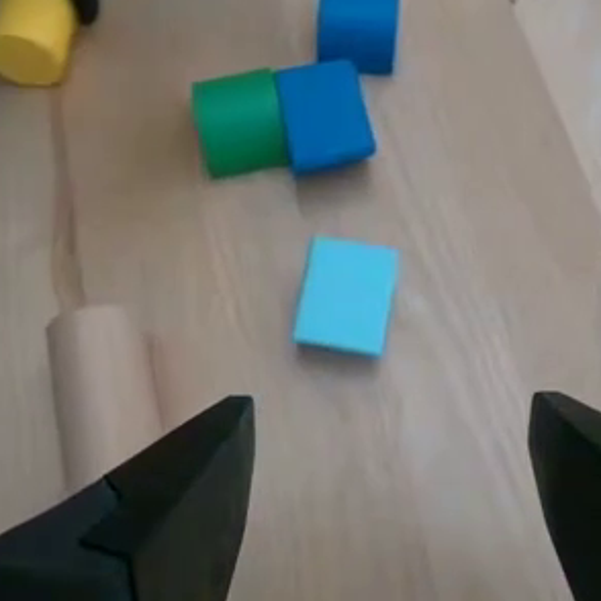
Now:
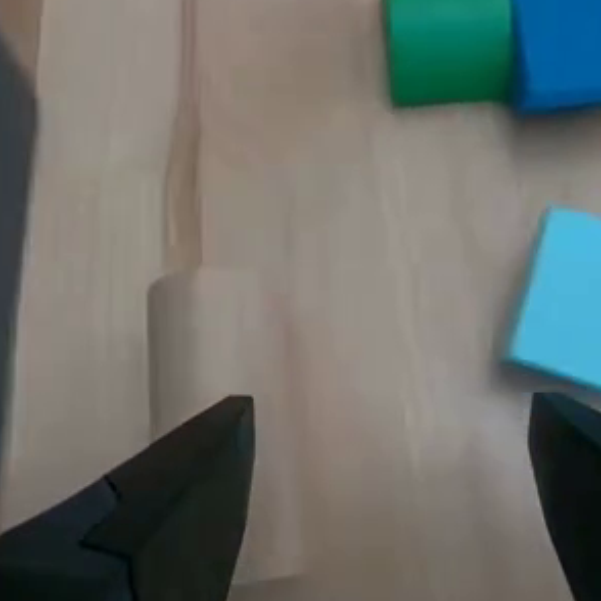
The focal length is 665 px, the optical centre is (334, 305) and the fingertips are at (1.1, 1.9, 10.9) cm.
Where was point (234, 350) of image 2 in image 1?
[111, 364]
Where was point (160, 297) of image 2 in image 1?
[56, 332]
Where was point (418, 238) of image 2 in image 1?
[235, 268]
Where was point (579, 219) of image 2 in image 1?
[332, 243]
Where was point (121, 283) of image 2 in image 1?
[29, 330]
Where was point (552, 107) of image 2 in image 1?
[314, 168]
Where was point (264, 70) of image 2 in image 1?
[117, 162]
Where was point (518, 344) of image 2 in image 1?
[297, 330]
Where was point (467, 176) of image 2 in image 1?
[265, 220]
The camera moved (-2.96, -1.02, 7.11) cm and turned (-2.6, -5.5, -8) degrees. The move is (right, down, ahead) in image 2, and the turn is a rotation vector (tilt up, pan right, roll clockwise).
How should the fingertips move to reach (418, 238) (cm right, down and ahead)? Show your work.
Match in image 1: (235, 268)
Lens distortion: small
Corrected for the turn = (235, 268) rotated by (2.6, 5.5, 8) degrees = (307, 229)
Disparity in x = 307 - 418 = -111 px
Pixels from centre = 307 - 334 = -27 px
Depth = (focal length × move right - pixels from centre × move ahead) / disparity = (665 × (-2.96) - (-27) × 7.11) / (-111) = (-1968.4 - (-191.97)) / (-111) = -1776.43 / (-111) = 16.0 cm
Right of the camera = (x - centre x) × depth / focal length = (418 - 334) × 16.0 / 665 = 2.0 cm
Down from the camera = (y - centre y) × depth / focal length = (238 - 305) × 16.0 / 665 = -1.6 cm
From the fingertips = (right, down, depth) - fingertips = (2.0, -1.6, 16.0) - (1.1, 1.9, 10.9) = (0.9, -3.5, 5.1) cm
Is that point where the fingertips would close? no
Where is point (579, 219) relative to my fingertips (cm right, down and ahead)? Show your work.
Match in image 1: (332, 243)
Lens distortion: small
Corrected for the turn = (332, 243) rotated by (2.6, 5.5, 8) degrees = (407, 217)
Disparity in x = 407 - 579 = -172 px
Pixels from centre = 407 - 334 = 73 px
Depth = (focal length × move right - pixels from centre × move ahead) / disparity = (665 × (-2.96) - 73 × 7.11) / (-172) = (-1968.4 - 519.03) / (-172) = -2487.43 / (-172) = 14.5 cm
Right of the camera = (x - centre x) × depth / focal length = (579 - 334) × 14.5 / 665 = 5.3 cm
Down from the camera = (y - centre y) × depth / focal length = (219 - 305) × 14.5 / 665 = -1.9 cm
From the fingertips = (right, down, depth) - fingertips = (5.3, -1.9, 14.5) - (1.1, 1.9, 10.9) = (4.2, -3.8, 3.6) cm
Is that point where the fingertips would close? no
